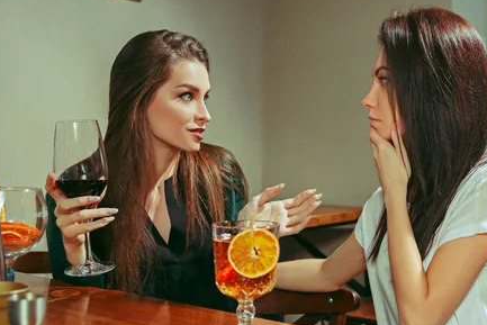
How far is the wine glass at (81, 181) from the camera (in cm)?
115.5
